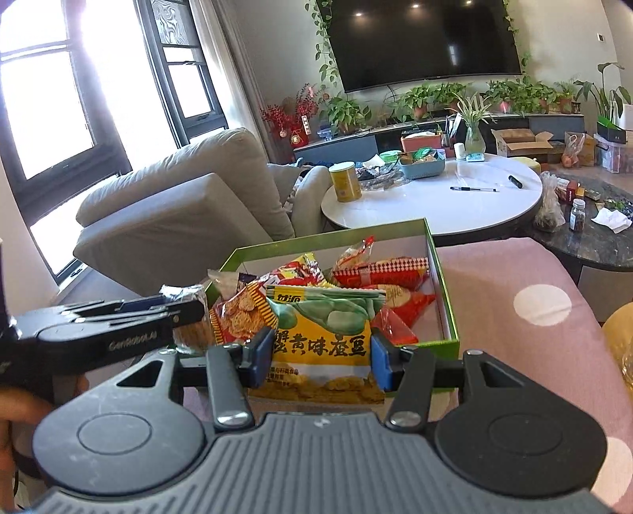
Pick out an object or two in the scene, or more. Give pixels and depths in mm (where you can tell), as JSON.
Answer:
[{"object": "dark low table", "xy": [593, 233]}, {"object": "round white table", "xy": [435, 202], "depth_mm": 761}, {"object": "blue tray", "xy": [421, 166], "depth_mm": 913}, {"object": "green-rimmed box", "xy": [442, 285], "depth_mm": 239}, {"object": "yellow can", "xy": [345, 182], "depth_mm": 904}]

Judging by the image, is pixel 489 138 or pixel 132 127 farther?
pixel 489 138

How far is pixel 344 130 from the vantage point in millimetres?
2155

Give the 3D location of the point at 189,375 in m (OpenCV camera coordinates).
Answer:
(-0.043, 0.037, 0.084)

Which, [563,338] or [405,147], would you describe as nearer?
[563,338]

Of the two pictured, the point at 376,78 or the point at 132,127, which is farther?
the point at 376,78

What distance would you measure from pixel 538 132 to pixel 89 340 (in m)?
2.692

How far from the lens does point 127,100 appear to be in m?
1.223

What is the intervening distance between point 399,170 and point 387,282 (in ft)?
2.756

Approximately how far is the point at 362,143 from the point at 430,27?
3.881 ft

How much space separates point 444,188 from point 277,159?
1781mm

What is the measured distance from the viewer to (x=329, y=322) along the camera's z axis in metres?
0.131

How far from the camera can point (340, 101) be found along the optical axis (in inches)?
80.79

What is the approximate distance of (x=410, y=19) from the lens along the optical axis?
64.27 inches

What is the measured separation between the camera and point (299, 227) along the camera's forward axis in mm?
809

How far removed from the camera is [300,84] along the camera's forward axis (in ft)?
6.968

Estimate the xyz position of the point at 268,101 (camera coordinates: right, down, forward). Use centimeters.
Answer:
(-45.3, -138.5, 224.2)

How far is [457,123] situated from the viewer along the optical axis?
101.8cm
